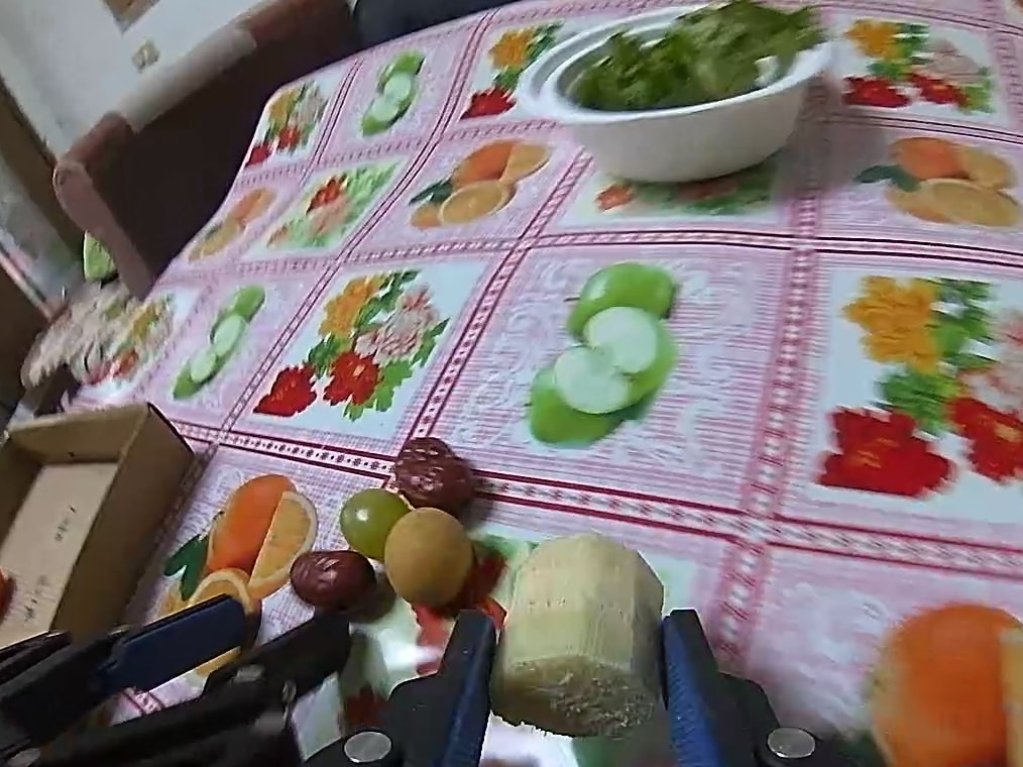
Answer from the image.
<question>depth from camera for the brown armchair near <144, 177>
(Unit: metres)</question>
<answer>1.005</answer>
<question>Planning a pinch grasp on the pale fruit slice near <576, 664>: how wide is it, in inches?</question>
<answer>1.2</answer>
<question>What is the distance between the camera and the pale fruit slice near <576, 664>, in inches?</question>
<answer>4.1</answer>
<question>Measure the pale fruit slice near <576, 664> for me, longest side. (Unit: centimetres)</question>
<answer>4.1</answer>
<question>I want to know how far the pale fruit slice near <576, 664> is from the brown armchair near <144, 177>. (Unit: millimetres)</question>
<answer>1458</answer>
